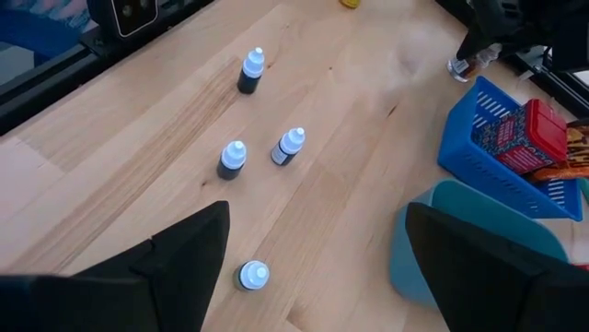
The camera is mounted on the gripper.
**Question:** Which image half, right or left, should the arm drop a lid in so it is on the other side from the red cereal carton at 522,138?
**Answer:** left

**Question:** If this photo were mirrored side-to-side, on which side of centre would the blue basket at 548,199 be: left or right?
**Answer:** left

